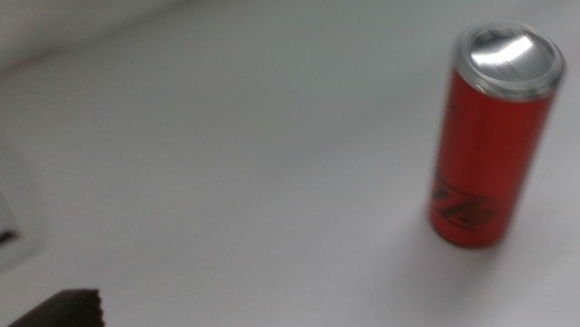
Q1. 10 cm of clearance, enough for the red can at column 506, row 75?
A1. yes

